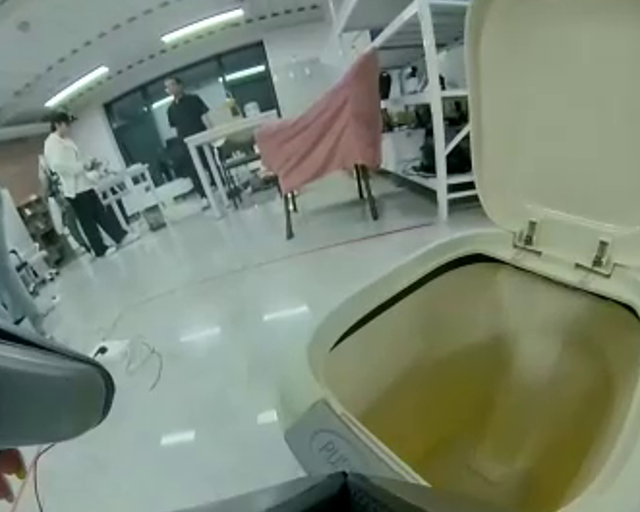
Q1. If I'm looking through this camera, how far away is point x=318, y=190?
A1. Approximately 101.9 inches

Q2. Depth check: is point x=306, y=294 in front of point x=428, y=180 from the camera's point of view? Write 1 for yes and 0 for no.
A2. 1

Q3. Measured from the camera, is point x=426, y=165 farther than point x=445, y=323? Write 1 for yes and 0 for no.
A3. 1

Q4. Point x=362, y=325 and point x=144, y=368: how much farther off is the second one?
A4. Approximately 25.3 inches

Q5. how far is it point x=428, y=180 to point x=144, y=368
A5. Approximately 58.7 inches

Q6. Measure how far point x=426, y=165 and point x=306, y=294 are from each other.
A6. Approximately 42.2 inches

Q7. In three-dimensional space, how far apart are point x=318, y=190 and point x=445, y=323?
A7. Approximately 94.2 inches

